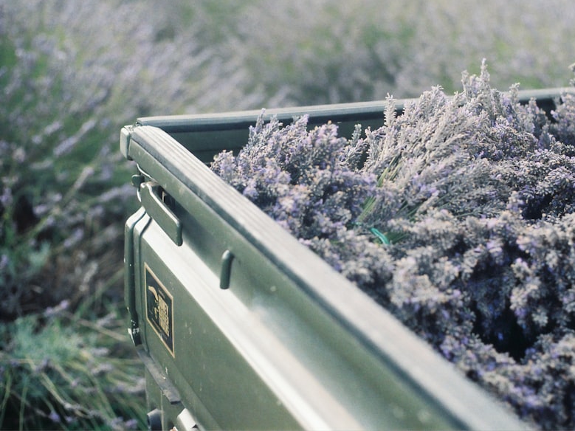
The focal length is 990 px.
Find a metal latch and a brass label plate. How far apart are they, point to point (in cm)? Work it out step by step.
Metal latch: pixel (161, 210), depth ≈ 104.3 cm
Brass label plate: pixel (159, 309), depth ≈ 106.6 cm
Offset across the image ≈ 10.7 cm
Depth offset = 106.6 − 104.3 = 2.3 cm
Distance = √(offset across the image² + depth offset²) = √(10.7² + 2.3²) = 10.9 cm
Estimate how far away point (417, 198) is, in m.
1.005
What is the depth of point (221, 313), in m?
0.936
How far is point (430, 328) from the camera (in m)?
0.904
